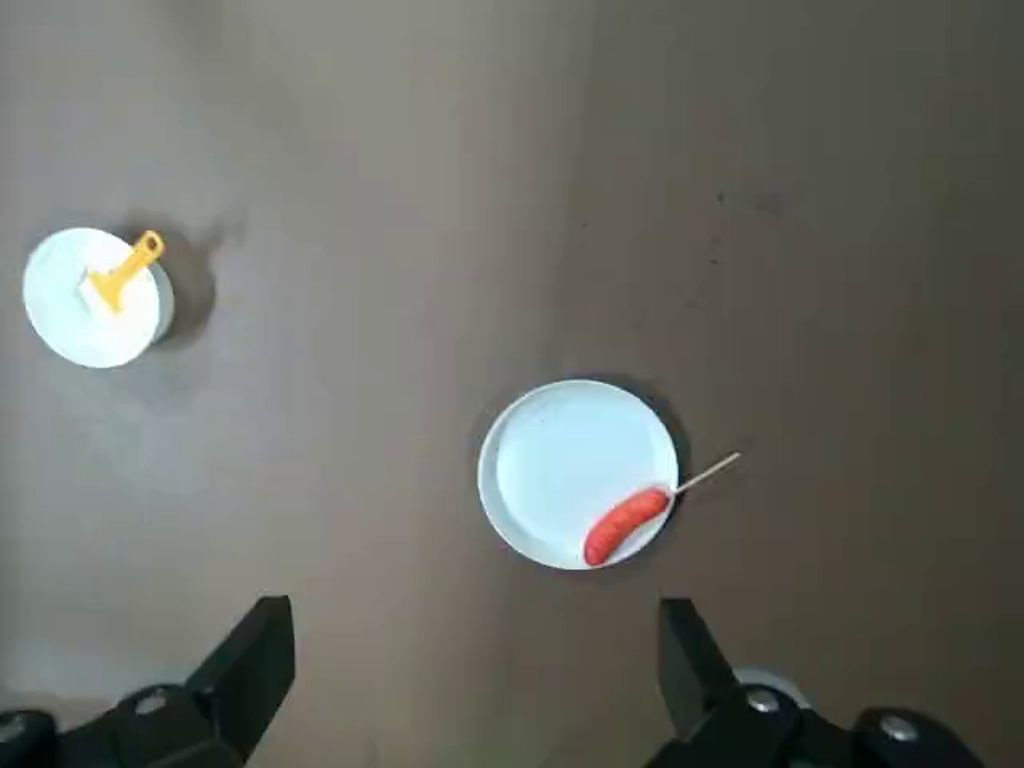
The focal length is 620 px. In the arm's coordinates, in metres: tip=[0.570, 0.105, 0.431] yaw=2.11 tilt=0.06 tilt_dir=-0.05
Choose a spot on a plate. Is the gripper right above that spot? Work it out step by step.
Plate: at (560, 458)
Spot straight below the gripper: (521, 370)
Error right in the image ≈ 0.035 m
Error up in the image ≈ -0.083 m
Image right, in the arm's axes = (cos(yaw), sin(yaw)) = (cos(2.11), sin(2.11)) = (-0.513, 0.858)
Image up, in the arm's axes = (-sin(yaw), cos(yaw)) = (-0.858, -0.513)
Move = error right × image right + error up × image up = 0.035 × (-0.513, 0.858) + (-0.083) × (-0.858, -0.513) = (0.053, 0.073) m
Target = tip + move = (0.570, 0.105) + (0.053, 0.073) = (0.623, 0.178) m
Distance to move = √(0.053² + 0.073²) = 0.090 m
Lined up (within 0.02 m)? 0.090 ≥ 0.02, so no
